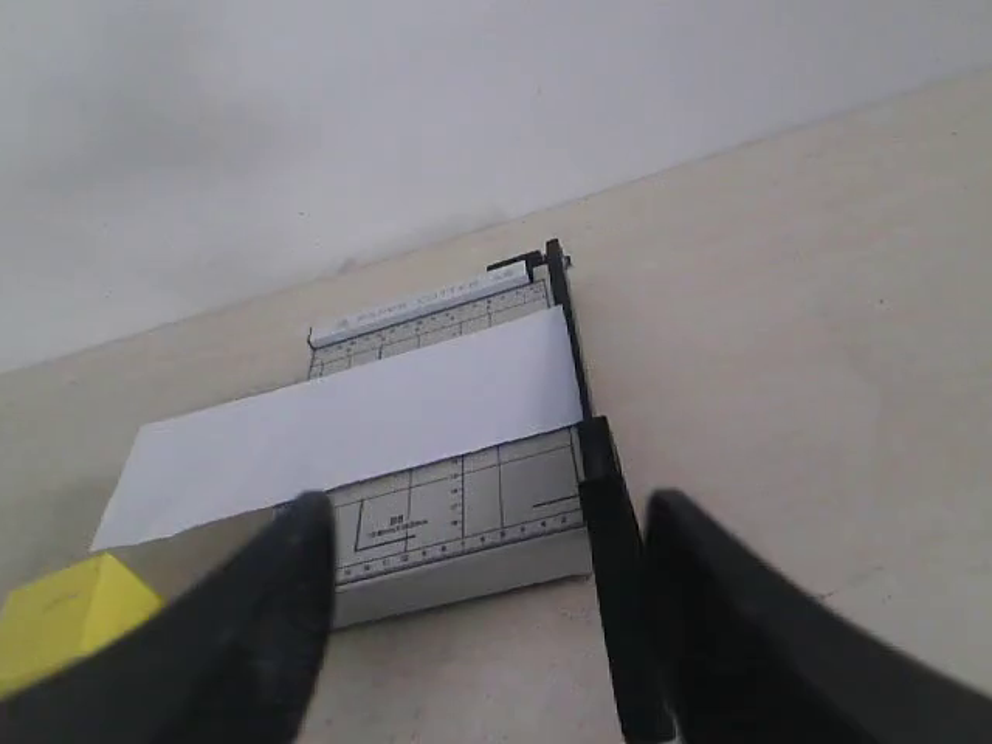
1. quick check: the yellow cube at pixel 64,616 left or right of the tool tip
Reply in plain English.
Left, no doubt.
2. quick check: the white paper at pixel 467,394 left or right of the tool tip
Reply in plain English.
Left, no doubt.
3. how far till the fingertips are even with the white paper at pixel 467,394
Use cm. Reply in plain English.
I'd say 30.2 centimeters.
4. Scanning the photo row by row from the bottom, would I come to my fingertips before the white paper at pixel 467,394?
Yes.
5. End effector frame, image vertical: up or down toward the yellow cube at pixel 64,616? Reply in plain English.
Looks like down.
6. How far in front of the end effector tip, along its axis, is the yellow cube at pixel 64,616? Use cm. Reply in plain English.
Around 20.7 centimeters forward.
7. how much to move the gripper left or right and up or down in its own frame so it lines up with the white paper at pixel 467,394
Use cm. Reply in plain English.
You'd move 1.1 centimeters left and 11.3 centimeters down.
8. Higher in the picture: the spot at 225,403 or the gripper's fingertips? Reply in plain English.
In the picture, the spot at 225,403 appears higher than the gripper's fingertips.
